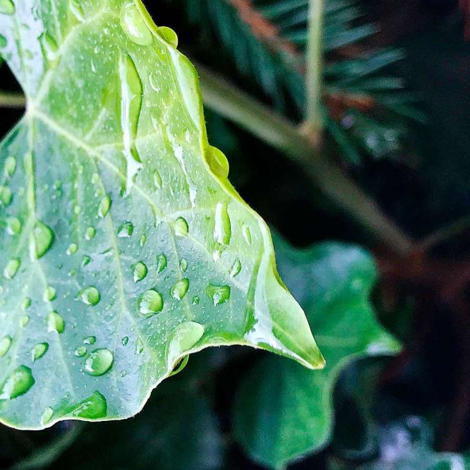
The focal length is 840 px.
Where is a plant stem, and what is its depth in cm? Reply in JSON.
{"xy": [302, 157], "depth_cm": 14.5}
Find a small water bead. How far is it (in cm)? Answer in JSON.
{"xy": [222, 225], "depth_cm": 9.1}
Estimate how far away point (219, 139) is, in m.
0.14
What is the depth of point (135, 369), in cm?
9.6
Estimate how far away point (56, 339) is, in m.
0.10
